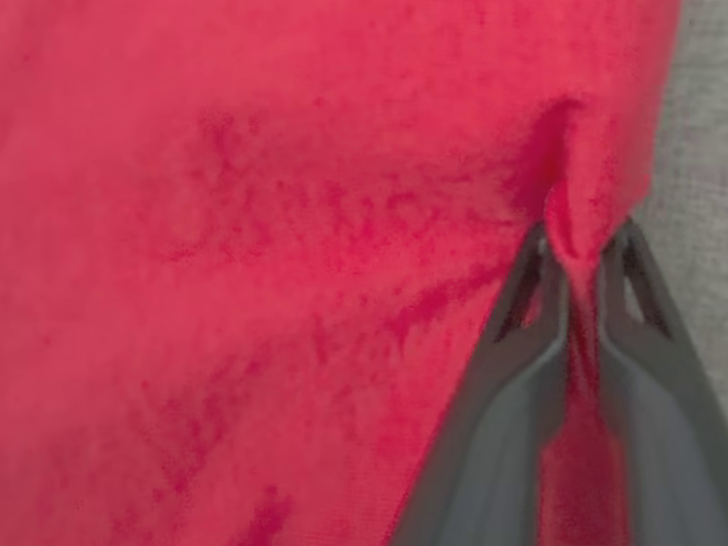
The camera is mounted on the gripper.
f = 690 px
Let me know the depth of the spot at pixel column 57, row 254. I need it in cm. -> Close to 16 centimeters.
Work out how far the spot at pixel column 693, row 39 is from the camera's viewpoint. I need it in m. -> I'd estimate 0.11 meters.
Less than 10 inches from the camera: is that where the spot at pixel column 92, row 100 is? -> Yes.
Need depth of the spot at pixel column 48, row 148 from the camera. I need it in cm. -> Depth: 16 centimeters.
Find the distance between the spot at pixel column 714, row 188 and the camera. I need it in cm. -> 10 centimeters.
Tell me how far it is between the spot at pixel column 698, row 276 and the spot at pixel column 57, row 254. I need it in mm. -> My estimate is 126 millimeters.
